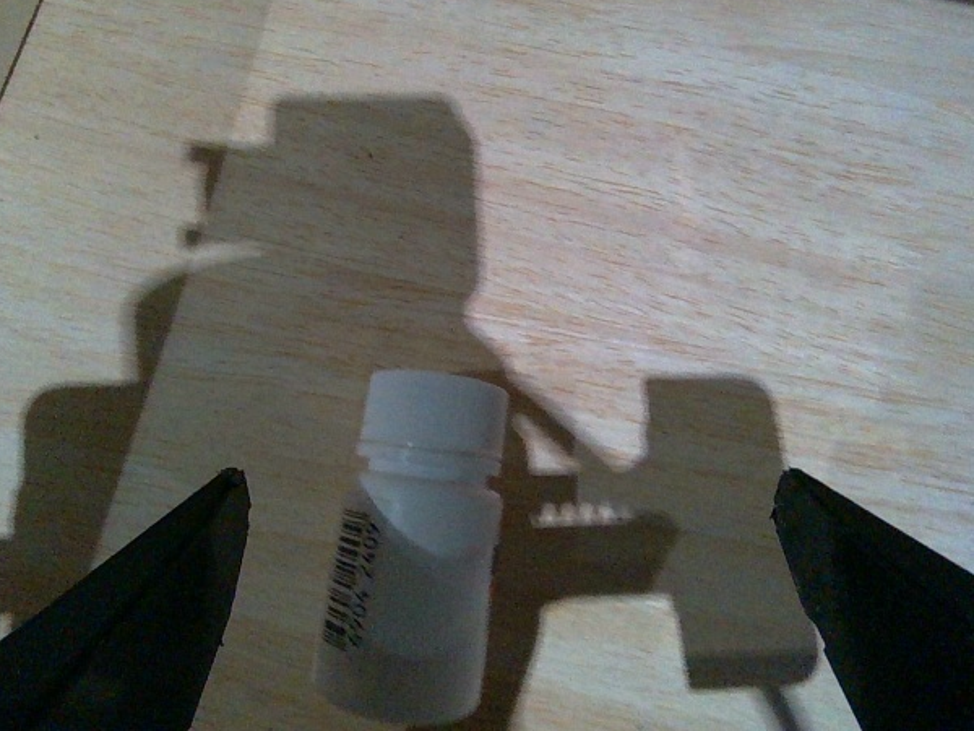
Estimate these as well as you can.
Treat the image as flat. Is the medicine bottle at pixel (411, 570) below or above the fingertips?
below
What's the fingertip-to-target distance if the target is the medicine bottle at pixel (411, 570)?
1.8 cm
